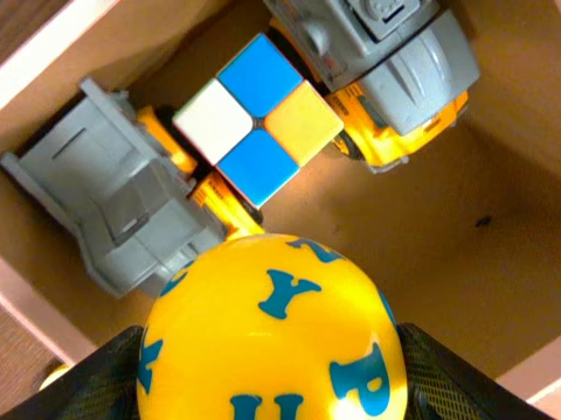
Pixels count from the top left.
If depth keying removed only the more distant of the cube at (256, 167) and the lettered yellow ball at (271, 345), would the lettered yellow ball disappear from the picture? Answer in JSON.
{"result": "no"}
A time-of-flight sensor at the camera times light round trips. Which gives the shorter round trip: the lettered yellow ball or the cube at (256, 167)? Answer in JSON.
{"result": "the lettered yellow ball"}
